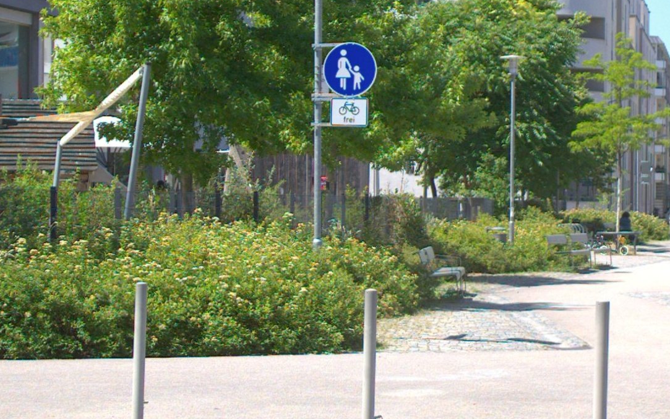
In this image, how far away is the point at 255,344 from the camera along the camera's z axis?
2065 centimetres

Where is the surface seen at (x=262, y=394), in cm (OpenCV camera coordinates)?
(-53, 135, 1555)

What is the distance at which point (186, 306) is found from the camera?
20.3 meters

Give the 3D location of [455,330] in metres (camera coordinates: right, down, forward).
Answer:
(1.42, 1.42, 25.02)

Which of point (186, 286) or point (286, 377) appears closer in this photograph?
point (286, 377)

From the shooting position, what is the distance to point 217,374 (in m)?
17.3

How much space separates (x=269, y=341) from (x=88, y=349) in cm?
188

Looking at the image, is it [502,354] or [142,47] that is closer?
[502,354]

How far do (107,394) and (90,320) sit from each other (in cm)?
445

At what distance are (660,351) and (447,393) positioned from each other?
6533 millimetres

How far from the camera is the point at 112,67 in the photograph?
97.7 ft

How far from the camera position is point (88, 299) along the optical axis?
1979 cm

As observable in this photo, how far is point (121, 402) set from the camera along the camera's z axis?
14882 millimetres

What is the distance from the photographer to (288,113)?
3030cm

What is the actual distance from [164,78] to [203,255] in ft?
17.6

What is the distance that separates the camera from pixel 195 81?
29.3 meters

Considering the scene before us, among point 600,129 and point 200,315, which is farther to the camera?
point 600,129

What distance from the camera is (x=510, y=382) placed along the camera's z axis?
17.0 m

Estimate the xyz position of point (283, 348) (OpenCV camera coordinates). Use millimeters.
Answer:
(-508, 1357, 20808)

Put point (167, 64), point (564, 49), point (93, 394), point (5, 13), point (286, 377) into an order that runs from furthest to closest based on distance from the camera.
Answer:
point (564, 49), point (5, 13), point (167, 64), point (286, 377), point (93, 394)

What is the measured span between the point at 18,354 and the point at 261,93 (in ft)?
38.0

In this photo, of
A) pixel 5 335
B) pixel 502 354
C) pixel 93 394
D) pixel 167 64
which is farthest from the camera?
pixel 167 64

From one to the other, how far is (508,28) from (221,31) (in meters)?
36.8
